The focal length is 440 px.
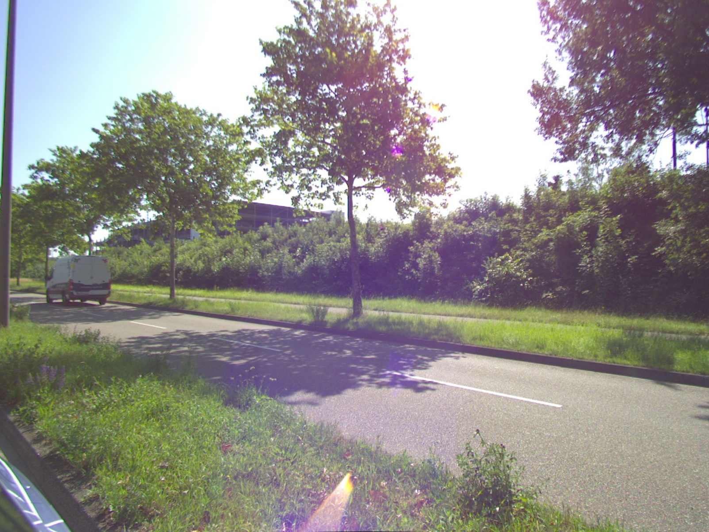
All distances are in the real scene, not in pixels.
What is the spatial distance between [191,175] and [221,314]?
10.6 meters

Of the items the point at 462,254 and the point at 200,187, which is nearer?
the point at 200,187

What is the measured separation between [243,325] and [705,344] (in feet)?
41.9

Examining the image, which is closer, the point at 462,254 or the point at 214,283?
the point at 462,254

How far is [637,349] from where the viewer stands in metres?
8.22

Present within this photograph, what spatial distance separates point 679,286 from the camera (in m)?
17.6

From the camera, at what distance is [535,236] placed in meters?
24.7

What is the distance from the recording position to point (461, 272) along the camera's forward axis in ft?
83.8

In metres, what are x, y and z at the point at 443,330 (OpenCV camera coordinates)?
(2.38, 1.67, 11.69)

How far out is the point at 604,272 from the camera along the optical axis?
63.7 ft

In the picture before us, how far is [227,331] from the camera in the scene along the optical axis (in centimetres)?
1333

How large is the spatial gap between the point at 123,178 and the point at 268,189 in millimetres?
9909

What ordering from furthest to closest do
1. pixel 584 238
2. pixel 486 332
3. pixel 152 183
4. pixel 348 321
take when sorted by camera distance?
pixel 152 183
pixel 584 238
pixel 348 321
pixel 486 332

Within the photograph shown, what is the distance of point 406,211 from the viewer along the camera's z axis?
18.0 m

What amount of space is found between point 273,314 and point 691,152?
1769 centimetres

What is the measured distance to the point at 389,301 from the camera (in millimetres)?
24109

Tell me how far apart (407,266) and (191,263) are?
93.7 ft

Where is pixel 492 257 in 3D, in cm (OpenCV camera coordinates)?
(807, -50, 2546)

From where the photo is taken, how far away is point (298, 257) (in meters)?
36.9

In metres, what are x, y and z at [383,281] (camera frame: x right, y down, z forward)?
(1.88, 0.98, 28.69)

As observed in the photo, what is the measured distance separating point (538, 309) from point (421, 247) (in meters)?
10.9

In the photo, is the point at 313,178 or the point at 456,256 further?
the point at 456,256

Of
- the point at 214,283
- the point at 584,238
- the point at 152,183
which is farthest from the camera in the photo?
the point at 214,283
